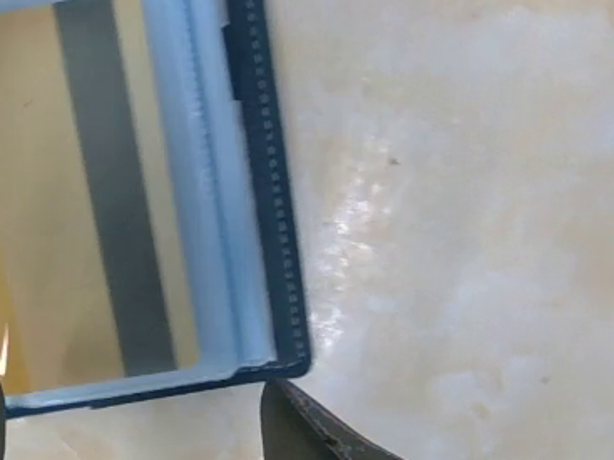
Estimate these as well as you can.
Estimate the camera's range to the point at 536,116.
Roughly 187 millimeters.
What's the camera depth reading for the point at 511,127?
Roughly 186 millimeters.
What's the z-distance of the point at 225,330 from the camera?
Roughly 171 millimeters.
What distance separates the point at 409,243 from the point at 388,81?
Roughly 39 millimeters.
Compute the depth of the point at 409,243 in camera coordinates.
Roughly 186 millimeters.
